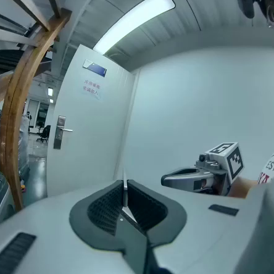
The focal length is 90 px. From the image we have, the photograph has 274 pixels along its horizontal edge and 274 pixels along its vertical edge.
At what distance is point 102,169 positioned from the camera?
1.16 m

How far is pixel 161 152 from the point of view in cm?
95.9

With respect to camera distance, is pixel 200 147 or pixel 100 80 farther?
pixel 100 80

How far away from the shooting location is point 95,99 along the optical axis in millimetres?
963

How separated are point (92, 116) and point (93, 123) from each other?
0.240 ft

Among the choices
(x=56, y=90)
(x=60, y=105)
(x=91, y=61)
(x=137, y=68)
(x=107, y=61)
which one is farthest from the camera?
(x=56, y=90)

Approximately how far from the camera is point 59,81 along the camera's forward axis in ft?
7.13

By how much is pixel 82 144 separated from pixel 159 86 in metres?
1.14

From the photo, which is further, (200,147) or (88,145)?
(88,145)

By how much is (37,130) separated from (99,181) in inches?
212.86

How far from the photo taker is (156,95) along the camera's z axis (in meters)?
1.06

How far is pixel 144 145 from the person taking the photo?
1092 mm

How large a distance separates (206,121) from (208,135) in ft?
0.43

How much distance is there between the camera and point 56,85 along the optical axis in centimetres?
231.4

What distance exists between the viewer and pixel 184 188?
16.3cm

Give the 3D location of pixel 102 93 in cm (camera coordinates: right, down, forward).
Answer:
(-40.8, -52.7, 100.5)

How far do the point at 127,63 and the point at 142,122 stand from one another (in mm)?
1261

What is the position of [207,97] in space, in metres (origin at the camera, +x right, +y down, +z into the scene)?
(0.657, -0.356, 0.741)

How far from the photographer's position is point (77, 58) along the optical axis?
0.71 metres

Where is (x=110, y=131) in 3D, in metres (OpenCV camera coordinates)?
(-0.344, -0.076, 1.161)

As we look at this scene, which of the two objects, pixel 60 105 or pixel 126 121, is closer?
pixel 60 105

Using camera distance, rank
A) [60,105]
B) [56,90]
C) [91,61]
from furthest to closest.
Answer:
[56,90], [91,61], [60,105]

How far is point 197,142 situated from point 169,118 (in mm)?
352
